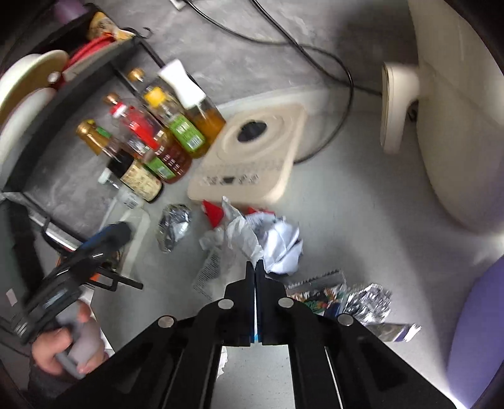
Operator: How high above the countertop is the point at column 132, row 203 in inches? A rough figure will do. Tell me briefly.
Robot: It's 1 in up.
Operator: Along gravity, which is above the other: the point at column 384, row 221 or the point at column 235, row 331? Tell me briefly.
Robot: It's the point at column 235, row 331.
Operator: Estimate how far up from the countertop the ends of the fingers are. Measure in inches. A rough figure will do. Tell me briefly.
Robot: The tips are 3 in up.
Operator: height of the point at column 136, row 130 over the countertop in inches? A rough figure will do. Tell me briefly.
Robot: It's 6 in up.
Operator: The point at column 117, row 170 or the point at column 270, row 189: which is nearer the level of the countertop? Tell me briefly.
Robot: It's the point at column 270, row 189.
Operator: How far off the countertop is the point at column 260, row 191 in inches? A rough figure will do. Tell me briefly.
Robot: It's 1 in up.
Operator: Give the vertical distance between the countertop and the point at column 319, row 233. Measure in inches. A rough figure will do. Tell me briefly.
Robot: It's 0 in up.
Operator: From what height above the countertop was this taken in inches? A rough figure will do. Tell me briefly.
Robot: The camera is at 8 in.
